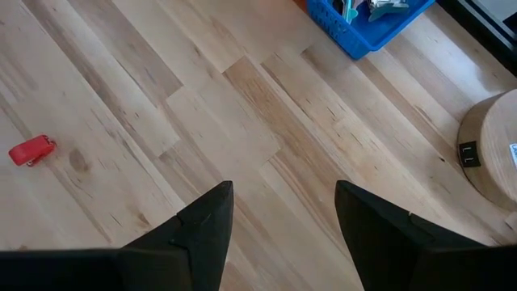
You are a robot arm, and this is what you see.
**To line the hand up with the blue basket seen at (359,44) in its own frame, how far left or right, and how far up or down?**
93 mm to the right, 59 mm up

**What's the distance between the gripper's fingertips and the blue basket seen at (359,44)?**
234 mm

